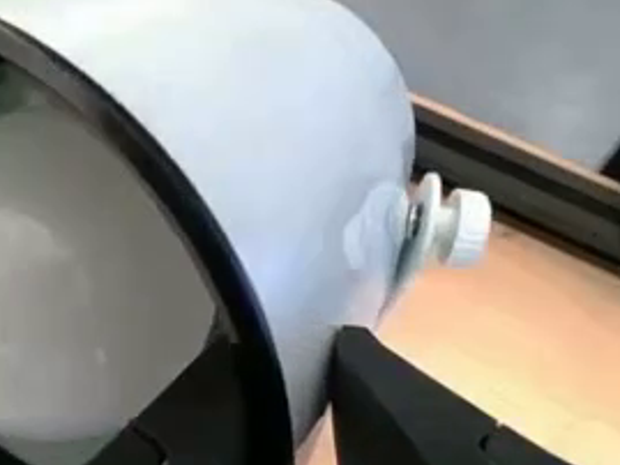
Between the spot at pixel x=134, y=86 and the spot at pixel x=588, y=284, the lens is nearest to the spot at pixel x=134, y=86.
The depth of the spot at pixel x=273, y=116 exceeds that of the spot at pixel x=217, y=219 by 2.3 cm.
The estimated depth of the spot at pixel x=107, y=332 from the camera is 10.9 cm.
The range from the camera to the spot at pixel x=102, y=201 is 10.6 cm.
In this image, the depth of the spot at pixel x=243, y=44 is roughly 10.7 cm.
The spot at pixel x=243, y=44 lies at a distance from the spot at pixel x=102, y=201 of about 3.0 cm.
